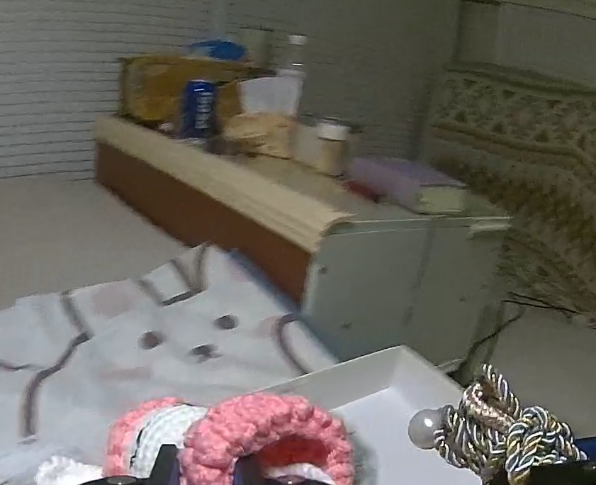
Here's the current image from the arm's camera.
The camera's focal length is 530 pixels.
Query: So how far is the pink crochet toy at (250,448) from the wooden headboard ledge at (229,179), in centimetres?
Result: 58.8
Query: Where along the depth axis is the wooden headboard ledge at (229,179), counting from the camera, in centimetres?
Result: 69.8
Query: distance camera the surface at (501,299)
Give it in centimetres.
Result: 119.4
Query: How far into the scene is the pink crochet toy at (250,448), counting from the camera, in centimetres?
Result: 13.1
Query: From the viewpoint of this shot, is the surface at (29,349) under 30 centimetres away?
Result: No.
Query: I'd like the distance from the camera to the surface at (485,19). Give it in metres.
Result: 1.721
